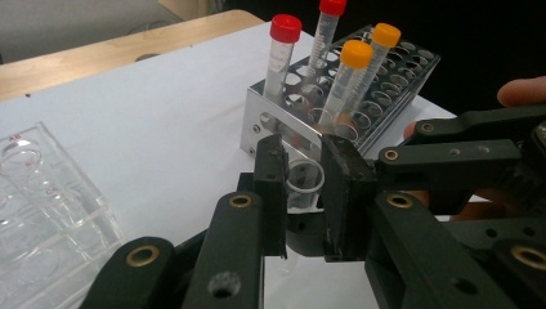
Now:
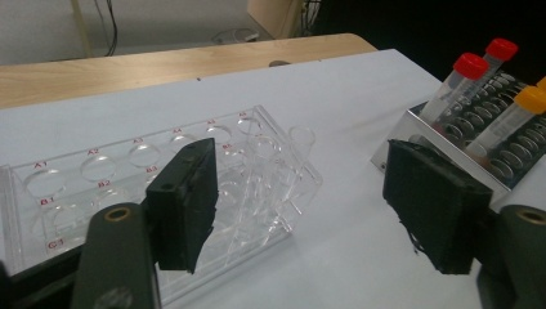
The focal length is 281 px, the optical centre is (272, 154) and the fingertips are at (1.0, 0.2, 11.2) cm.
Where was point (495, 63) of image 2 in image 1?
[330, 20]
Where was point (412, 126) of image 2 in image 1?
[258, 105]
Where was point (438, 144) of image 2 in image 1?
[283, 119]
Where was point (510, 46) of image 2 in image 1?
[339, 0]
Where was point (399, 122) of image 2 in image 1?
[247, 103]
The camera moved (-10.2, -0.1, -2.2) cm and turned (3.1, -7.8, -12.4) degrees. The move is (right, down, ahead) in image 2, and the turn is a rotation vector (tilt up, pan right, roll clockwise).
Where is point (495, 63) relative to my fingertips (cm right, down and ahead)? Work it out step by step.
In image 1: (330, 20)
Lens distortion: small
Corrected for the turn = (330, 20) rotated by (-3.1, 7.8, 12.4) degrees = (396, 53)
Disparity in x = 396 - 495 = -99 px
Pixels from centre = 396 - 272 = 124 px
Depth = (focal length * move right - pixels from centre * move ahead) / disparity = (281 * (-10.2) - 124 * (-2.2)) / (-99) = (-2866.2 - (-272.8)) / (-99) = -2593.4 / (-99) = 26.2 cm
Right of the camera: about 21.0 cm
Down from the camera: about -8.6 cm
Offset = (right, down, depth) - fingertips = (21.0, -8.6, 26.2) - (1.0, 0.2, 11.2) = (20.0, -8.8, 15.0) cm
Is that point where the fingertips would close? no
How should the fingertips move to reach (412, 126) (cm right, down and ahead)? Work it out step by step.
In image 1: (258, 105)
Lens distortion: small
Corrected for the turn = (258, 105) rotated by (-3.1, 7.8, 12.4) degrees = (305, 123)
Disparity in x = 305 - 412 = -107 px
Pixels from centre = 305 - 272 = 33 px
Depth = (focal length * move right - pixels from centre * move ahead) / disparity = (281 * (-10.2) - 33 * (-2.2)) / (-107) = (-2866.2 - (-72.6)) / (-107) = -2793.6 / (-107) = 26.1 cm
Right of the camera = (x - centre x) * depth / focal length = (412 - 272) * 26.1 / 281 = 13.0 cm
Down from the camera = (y - centre y) * depth / focal length = (126 - 154) * 26.1 / 281 = -2.6 cm
Offset = (right, down, depth) - fingertips = (13.0, -2.6, 26.1) - (1.0, 0.2, 11.2) = (12.0, -2.8, 14.9) cm
Is that point where the fingertips would close? no
